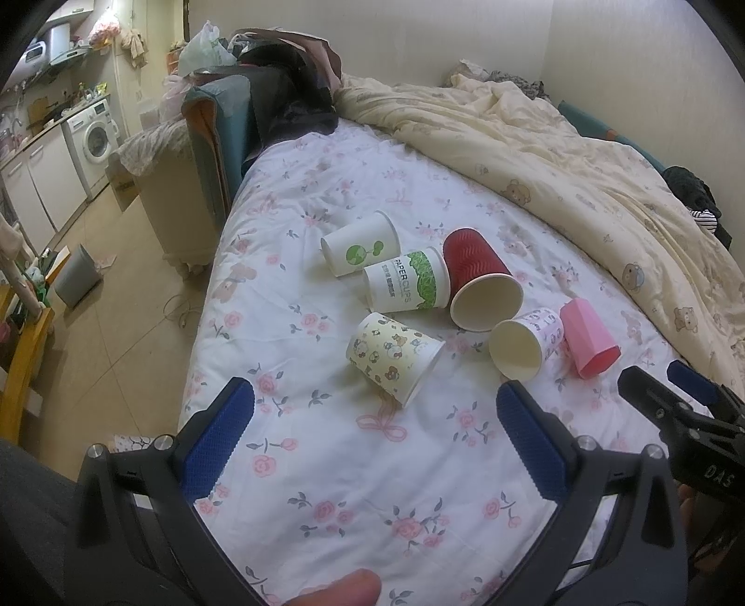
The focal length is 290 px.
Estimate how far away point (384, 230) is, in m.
0.33
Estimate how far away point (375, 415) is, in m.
0.25
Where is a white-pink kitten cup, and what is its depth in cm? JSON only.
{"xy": [528, 342], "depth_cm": 25.5}
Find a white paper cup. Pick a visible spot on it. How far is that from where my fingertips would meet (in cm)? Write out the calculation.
Where the fingertips would meet: pixel (373, 374), depth ≈ 13.1 cm
White paper cup: pixel (358, 243), depth ≈ 32.9 cm
Ahead = object depth − fingertip depth = 32.9 − 13.1 = 19.8 cm
Right of the fingertips ≈ -1.8 cm
Down from the fingertips ≈ -10.0 cm
Straight-line distance = √(ahead² + right² + down²) = √(19.8² + (-1.8)² + (-10.0)²) = 22.3 cm
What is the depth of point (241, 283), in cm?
31.0
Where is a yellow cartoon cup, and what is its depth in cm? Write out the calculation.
Position in the image: (394, 356)
Edge pixels: (373, 382), (407, 327)
Apparent span = √((407 − 373)² + (382 − 327)²) = 65 px
Actual span ≈ 5.6 cm
Distance from the camera = focal length × actual span ÷ apparent span = 290 × 5.6 ÷ 65 = 25.0 cm
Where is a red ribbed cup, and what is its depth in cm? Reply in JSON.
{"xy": [479, 279], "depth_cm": 27.7}
